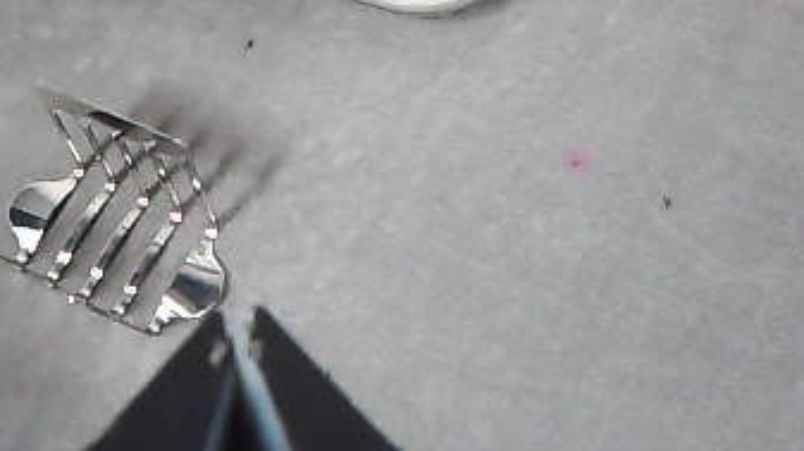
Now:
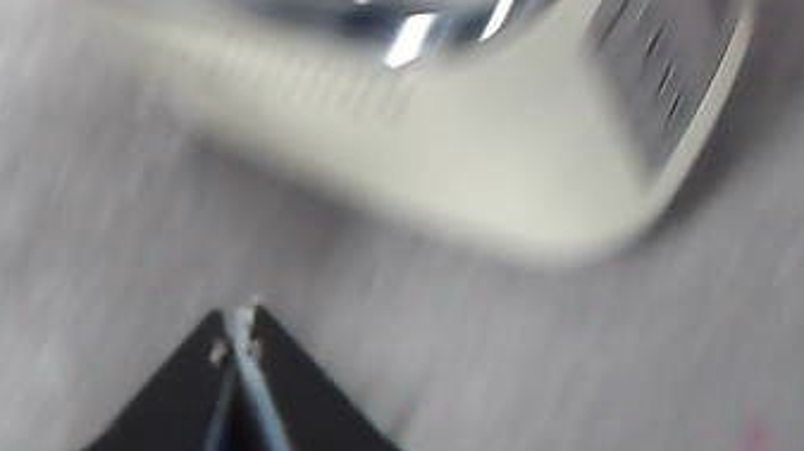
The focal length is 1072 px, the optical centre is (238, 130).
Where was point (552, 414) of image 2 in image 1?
[411, 140]
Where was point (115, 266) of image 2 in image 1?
[4, 33]
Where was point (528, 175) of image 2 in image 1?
out of view
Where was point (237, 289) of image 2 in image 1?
[126, 51]
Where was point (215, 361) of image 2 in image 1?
on the gripper
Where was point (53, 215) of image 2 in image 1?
out of view
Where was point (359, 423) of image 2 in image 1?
on the gripper
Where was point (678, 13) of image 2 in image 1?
out of view
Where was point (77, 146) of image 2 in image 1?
out of view
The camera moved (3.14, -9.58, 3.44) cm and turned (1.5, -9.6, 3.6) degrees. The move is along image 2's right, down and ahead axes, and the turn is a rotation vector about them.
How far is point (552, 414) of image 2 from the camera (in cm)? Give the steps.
Same point in image 1: (411, 140)
Lens distortion: small
Corrected for the turn = (411, 140) rotated by (-1.5, 9.6, -3.6) degrees = (603, 152)
Parallax in y = 152 - 414 = -262 px
Pixels from centre = 152 - 130 = 22 px
Depth = (focal length · move down - pixels from centre · move ahead) / parallax = (1072 · (-9.58) - 22 · 3.44) / (-262) = (-10269.76 - 75.68) / (-262) = -10345.44 / (-262) = 39.5 cm
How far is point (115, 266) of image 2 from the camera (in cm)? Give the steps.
Same point in image 1: (4, 33)
Lens distortion: small
Corrected for the turn = (4, 33) rotated by (-1.5, 9.6, -3.6) degrees = (183, 72)
Parallax in y = 72 - 266 = -194 px
Pixels from centre = 72 - 130 = -58 px
Depth = (focal length · move down - pixels from centre · move ahead) / parallax = (1072 · (-9.58) - (-58) · 3.44) / (-194) = (-10269.76 - (-199.52)) / (-194) = -10070.24 / (-194) = 51.9 cm
